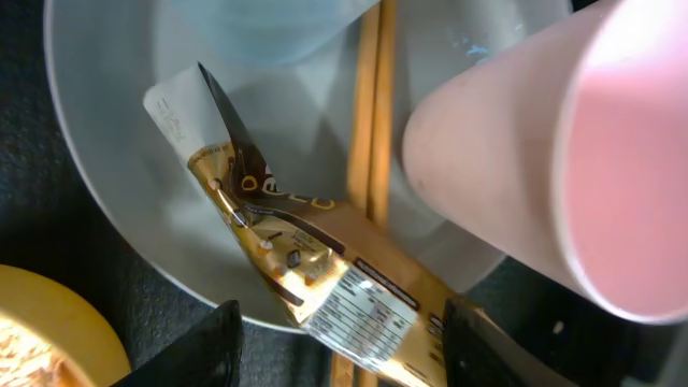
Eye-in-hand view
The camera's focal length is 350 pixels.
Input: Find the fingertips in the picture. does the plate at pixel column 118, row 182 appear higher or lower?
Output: higher
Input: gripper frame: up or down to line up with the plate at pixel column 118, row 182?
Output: up
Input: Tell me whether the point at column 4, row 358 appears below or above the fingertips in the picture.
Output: below
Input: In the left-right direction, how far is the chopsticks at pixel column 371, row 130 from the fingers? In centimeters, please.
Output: right by 1.1 centimeters
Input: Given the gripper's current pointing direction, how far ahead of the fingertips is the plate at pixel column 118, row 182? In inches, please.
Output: around 1.3 inches
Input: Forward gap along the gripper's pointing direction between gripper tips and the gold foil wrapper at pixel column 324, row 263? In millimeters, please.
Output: around 12 millimeters
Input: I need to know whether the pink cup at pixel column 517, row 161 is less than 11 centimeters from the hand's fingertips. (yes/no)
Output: yes
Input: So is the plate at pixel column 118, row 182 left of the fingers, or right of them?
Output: left
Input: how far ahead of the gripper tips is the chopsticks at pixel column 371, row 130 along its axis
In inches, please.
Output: around 2.4 inches
